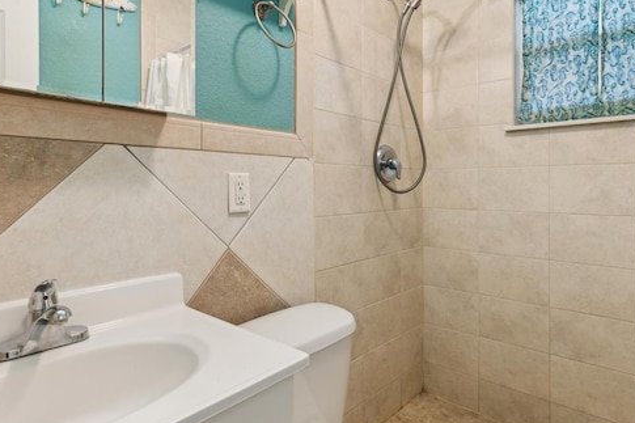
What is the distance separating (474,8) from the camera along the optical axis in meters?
1.79

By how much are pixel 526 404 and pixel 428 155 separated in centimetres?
126

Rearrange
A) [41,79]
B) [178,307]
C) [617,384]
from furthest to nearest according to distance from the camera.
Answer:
[617,384] → [178,307] → [41,79]

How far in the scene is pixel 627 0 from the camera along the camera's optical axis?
1438 millimetres

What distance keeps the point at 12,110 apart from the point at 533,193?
1827 mm

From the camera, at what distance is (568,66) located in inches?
62.8

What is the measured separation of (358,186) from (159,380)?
1.06m

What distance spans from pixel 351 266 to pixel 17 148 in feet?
3.85

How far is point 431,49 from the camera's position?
1.96 metres

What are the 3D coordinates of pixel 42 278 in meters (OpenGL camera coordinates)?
(-0.59, -0.14, -0.87)

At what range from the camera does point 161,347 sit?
33.5 inches

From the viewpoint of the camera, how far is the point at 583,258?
61.7 inches

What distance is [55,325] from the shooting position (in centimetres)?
81

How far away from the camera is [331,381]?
3.84 ft

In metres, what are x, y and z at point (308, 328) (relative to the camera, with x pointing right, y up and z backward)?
(-0.02, -0.34, -1.14)

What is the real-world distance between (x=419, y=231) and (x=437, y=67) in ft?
2.85

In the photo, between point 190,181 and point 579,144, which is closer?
point 190,181

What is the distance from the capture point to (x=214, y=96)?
1.16m

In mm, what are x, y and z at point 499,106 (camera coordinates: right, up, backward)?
(863, 497, -1741)

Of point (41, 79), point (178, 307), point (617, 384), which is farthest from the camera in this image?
point (617, 384)

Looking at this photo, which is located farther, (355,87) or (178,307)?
(355,87)

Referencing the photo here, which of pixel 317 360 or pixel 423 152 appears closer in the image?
pixel 317 360

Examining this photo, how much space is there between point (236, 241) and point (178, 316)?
28cm
